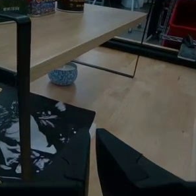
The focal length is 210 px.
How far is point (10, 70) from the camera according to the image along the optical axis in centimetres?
12.7

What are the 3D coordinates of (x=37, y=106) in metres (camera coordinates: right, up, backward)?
(-0.087, -0.012, -0.302)

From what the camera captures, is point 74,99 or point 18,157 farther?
point 74,99

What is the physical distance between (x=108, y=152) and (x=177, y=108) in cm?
38.0

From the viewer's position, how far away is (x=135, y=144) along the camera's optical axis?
1.039 feet

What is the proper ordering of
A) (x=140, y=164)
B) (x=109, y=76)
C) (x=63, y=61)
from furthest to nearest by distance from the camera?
(x=109, y=76), (x=63, y=61), (x=140, y=164)

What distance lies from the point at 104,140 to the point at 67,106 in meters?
0.215

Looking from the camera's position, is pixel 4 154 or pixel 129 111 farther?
pixel 129 111

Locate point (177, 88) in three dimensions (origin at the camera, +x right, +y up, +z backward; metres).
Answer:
(0.181, 0.021, -0.513)

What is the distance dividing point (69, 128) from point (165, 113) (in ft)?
0.685

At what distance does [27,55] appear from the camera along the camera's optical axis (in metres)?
0.118

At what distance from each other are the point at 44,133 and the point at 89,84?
0.216 metres

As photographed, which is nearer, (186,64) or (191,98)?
(191,98)

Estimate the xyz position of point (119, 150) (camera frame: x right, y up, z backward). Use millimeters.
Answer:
(8, -19, -79)

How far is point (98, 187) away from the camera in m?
0.235

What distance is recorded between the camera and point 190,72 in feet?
2.035

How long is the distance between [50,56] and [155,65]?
0.520 m

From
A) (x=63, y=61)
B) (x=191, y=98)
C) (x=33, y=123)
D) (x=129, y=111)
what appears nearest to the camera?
(x=63, y=61)

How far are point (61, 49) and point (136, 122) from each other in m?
0.224

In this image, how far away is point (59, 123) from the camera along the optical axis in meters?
0.280

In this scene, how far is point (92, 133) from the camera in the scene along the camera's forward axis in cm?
29.5

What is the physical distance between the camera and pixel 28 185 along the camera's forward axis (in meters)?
0.034

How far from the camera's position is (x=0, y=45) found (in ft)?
0.539
